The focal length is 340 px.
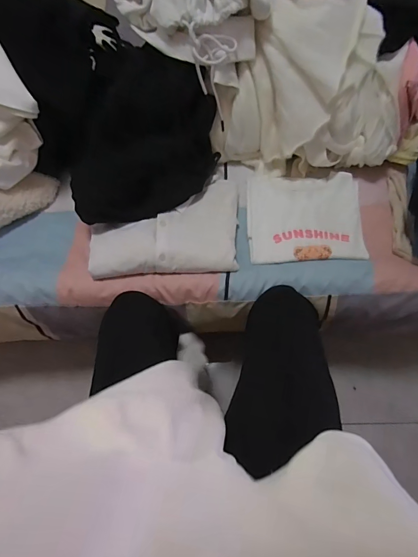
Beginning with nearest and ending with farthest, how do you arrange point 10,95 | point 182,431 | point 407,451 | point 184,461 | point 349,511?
point 349,511 → point 184,461 → point 182,431 → point 10,95 → point 407,451

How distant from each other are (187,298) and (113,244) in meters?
0.17

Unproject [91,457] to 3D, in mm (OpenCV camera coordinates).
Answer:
(-118, 181, 351)

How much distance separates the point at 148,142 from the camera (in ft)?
2.24

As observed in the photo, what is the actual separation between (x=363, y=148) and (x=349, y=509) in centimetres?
69.5

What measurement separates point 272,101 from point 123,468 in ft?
2.28

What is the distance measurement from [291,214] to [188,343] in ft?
1.18

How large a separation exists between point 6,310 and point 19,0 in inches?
22.20

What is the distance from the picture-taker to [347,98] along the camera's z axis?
2.241 ft

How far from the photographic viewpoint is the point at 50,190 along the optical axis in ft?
2.60

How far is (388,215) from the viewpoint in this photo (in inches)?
29.60

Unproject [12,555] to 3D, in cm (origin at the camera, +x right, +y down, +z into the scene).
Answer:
(-12.5, 17.8, 22.3)

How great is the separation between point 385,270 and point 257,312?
277 millimetres

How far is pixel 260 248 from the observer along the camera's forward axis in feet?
2.33

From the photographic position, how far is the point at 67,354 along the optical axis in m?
1.05

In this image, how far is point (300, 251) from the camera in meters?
0.69

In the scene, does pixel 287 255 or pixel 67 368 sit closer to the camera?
pixel 287 255

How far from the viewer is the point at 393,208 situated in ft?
2.49

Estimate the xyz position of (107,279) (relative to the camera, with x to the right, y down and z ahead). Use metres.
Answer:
(-0.193, 0.002, 0.670)

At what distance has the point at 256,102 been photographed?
707mm

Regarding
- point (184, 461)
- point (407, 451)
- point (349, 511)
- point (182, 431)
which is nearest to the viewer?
point (349, 511)

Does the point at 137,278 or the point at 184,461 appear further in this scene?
the point at 137,278

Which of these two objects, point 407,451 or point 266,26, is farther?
point 407,451
